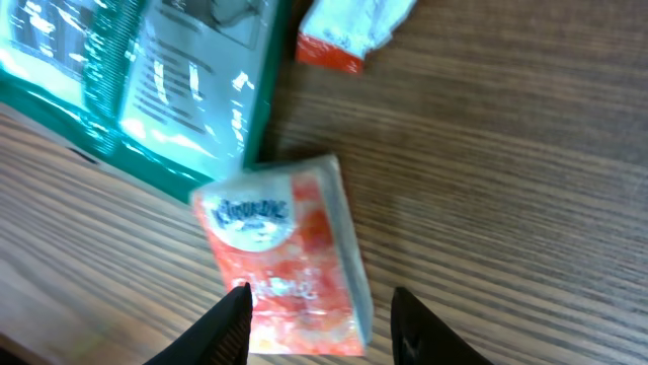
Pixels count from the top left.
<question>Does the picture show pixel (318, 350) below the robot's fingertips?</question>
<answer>yes</answer>
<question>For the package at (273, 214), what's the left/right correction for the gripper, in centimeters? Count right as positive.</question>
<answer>-1.5</answer>
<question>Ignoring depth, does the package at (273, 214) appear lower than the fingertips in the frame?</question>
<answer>no</answer>
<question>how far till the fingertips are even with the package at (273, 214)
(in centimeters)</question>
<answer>1.9</answer>
